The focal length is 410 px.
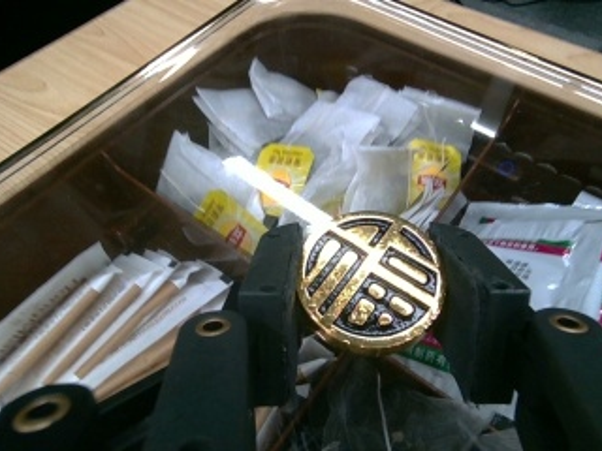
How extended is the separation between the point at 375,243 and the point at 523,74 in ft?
0.412

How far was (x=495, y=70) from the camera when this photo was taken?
0.170 meters

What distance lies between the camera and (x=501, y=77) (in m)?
0.168

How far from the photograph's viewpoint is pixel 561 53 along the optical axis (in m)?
0.272

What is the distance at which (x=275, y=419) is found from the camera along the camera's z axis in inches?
4.50

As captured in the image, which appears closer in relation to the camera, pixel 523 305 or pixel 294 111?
pixel 523 305

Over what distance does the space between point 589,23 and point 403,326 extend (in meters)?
1.757

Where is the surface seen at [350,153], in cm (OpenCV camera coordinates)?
(2.0, -2.9, 16.1)

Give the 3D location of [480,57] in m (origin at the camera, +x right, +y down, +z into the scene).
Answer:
(0.079, -0.074, 0.173)

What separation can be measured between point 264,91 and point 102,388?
14.3cm

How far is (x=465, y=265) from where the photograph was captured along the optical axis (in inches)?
3.10

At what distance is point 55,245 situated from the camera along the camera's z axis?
166 millimetres

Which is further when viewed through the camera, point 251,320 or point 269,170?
point 269,170

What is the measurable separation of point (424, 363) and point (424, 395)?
2.3 centimetres

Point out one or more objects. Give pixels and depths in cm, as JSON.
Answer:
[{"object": "round black-and-gold knob", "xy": [371, 282], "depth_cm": 8.8}]

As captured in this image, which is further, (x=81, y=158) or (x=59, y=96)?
(x=59, y=96)

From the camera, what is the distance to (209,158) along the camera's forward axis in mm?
174

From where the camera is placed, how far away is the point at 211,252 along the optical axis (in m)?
0.158
